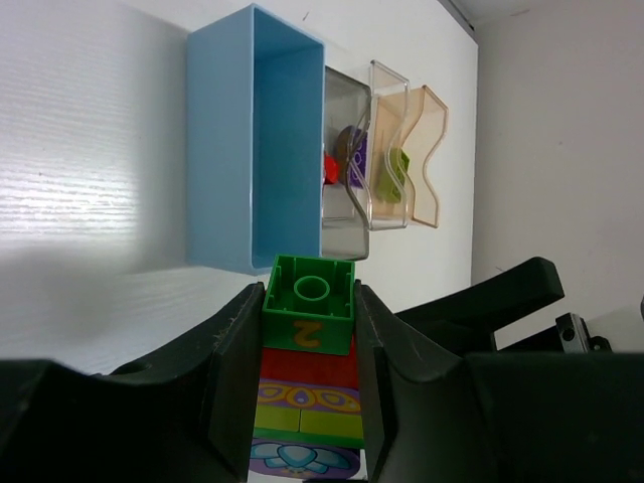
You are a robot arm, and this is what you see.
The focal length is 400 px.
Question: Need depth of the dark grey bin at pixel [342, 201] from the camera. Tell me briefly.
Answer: Around 39.4 cm.

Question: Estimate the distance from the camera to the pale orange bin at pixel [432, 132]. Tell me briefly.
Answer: Estimated at 52.9 cm.

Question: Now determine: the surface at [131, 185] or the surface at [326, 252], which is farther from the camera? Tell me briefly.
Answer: The surface at [326, 252] is deeper.

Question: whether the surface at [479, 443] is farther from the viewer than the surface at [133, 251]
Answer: No

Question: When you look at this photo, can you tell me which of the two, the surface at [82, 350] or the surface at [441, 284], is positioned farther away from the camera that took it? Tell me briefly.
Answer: The surface at [441, 284] sits farther back.

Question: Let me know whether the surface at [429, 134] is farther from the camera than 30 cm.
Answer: Yes

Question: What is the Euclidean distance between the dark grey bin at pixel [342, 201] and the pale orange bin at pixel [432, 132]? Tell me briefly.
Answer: Close to 21.4 cm.

